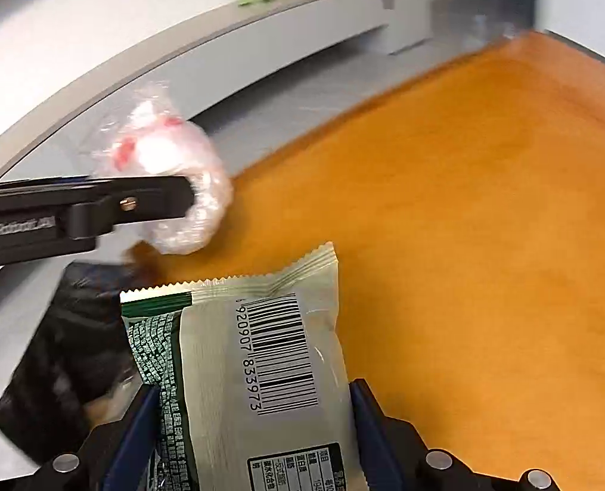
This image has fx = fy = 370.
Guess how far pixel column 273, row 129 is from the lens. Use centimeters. ~109.4 centimeters
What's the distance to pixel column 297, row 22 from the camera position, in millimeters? ~979 millimeters
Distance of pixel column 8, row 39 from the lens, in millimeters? ~613 millimeters
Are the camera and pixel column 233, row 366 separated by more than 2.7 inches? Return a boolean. True
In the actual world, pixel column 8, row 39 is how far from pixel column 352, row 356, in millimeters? ~1088 millimeters
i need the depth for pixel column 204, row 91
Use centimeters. ~89.1 centimeters
